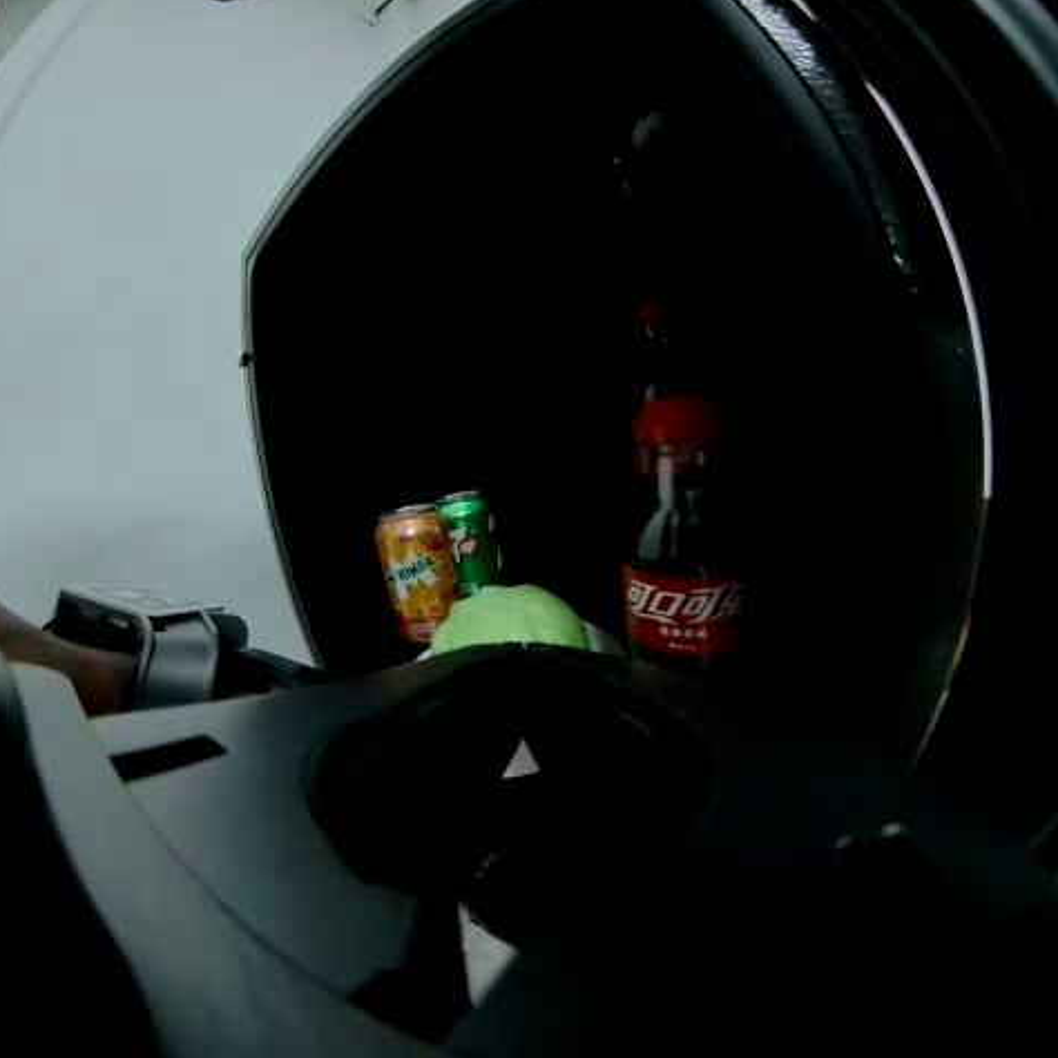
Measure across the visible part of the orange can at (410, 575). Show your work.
True size ≈ 5.5 cm
Opposite edges: (387, 582), (452, 563)
Size in the image = √((452 - 387)² + (582 - 563)²) = 68 px
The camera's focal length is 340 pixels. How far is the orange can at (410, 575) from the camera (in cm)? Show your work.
Distance = focal length × true size / size in the image = 340 × 5.5 / 68 = 27.5 cm
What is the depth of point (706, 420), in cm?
11.5
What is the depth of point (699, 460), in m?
0.118
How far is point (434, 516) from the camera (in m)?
0.275
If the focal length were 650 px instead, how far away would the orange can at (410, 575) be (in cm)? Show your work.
Distance = focal length × true size / size in the image = 650 × 5.5 / 68 = 52.6 cm
